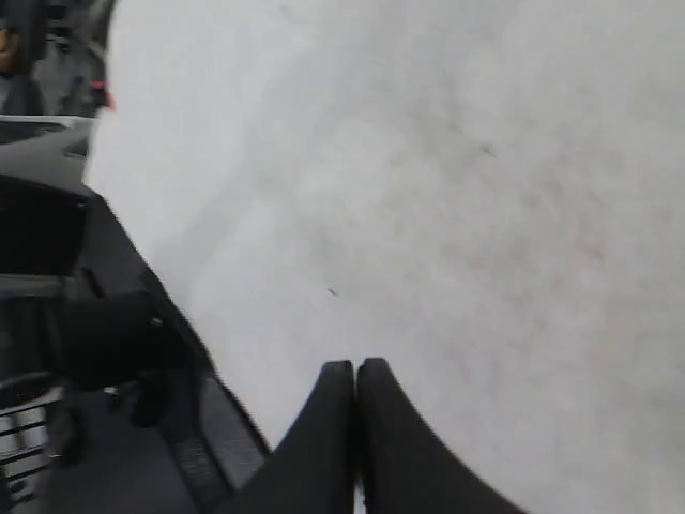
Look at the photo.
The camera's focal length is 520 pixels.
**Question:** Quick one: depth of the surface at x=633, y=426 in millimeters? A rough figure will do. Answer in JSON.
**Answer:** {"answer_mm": 220}

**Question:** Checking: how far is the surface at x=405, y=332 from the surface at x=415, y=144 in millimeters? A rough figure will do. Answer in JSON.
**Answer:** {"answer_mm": 108}

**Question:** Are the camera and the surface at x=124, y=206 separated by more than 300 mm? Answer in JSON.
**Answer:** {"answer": true}

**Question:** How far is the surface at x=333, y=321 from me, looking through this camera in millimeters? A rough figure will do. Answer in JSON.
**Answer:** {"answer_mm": 349}

